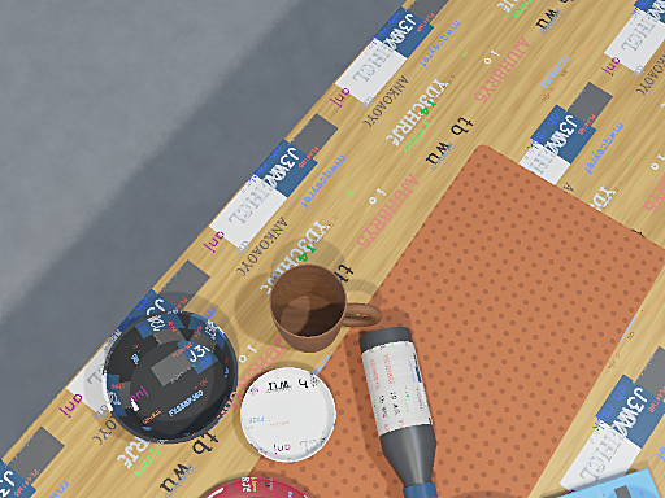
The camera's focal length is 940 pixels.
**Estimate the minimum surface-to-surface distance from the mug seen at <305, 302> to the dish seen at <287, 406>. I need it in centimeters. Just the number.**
1.8

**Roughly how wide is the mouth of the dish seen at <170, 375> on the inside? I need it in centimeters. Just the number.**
11.7

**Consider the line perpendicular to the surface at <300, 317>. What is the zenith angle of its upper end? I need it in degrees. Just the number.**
0

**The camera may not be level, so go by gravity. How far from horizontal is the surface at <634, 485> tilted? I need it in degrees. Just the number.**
0

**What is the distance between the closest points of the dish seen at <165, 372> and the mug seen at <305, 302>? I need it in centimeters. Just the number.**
4.4

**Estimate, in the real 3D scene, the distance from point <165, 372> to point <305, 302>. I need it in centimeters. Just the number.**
15.1

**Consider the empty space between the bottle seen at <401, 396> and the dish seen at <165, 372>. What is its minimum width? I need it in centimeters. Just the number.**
11.7

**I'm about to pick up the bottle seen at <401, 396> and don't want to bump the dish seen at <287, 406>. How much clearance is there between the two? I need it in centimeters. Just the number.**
3.4

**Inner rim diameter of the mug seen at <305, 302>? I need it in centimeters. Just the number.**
6.8

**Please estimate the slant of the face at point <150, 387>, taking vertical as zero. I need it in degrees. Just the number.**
90

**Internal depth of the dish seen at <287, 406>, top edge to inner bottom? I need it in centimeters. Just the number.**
1.4

